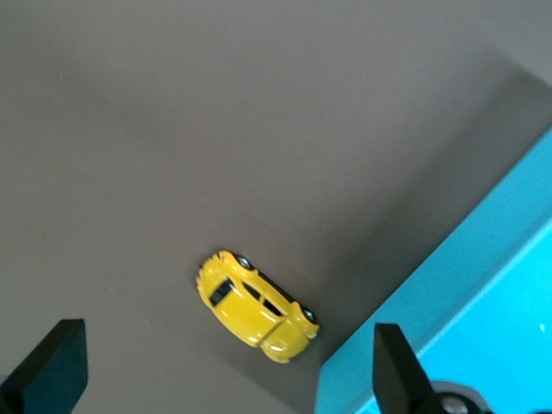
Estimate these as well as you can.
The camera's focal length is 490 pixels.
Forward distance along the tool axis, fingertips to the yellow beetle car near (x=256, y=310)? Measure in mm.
204 mm
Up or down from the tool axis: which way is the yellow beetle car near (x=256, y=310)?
down
